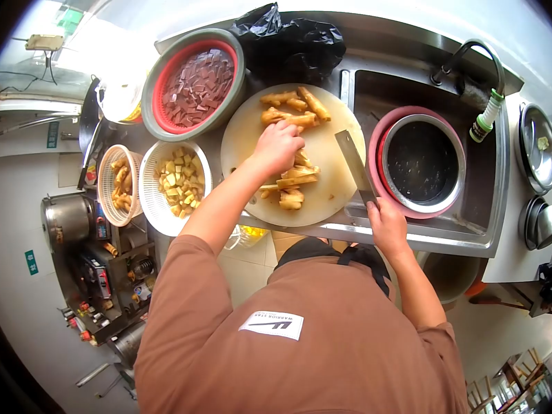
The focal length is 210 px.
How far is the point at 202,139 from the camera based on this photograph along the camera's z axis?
20.67 inches

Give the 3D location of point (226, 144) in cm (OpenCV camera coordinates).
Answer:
(-13.3, -16.7, 54.1)

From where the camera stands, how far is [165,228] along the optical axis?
564 millimetres

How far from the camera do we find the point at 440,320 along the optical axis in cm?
27.5

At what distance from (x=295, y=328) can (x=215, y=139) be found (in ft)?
1.609

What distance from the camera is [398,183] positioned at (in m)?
0.598

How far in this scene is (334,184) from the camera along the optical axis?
50.6cm

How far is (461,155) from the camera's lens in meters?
0.461

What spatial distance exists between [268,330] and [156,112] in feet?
2.040

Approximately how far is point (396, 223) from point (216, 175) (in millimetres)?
470

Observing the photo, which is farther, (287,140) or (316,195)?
(316,195)

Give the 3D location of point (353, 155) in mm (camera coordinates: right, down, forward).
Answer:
(154, -103, 396)

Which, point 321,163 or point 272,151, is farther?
point 321,163

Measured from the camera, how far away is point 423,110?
1.614 feet

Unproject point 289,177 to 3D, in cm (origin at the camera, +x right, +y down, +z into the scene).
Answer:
(3.0, -6.8, 49.4)

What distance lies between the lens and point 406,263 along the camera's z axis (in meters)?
0.332

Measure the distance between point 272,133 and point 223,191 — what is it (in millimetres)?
163

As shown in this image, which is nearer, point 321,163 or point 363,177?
point 363,177

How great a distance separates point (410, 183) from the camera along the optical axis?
1.929 ft

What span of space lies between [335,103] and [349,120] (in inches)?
2.23

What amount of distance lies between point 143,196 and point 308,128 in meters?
0.518

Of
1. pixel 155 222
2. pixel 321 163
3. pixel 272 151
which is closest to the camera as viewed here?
pixel 272 151

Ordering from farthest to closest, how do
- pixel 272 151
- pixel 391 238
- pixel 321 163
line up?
pixel 321 163 → pixel 272 151 → pixel 391 238
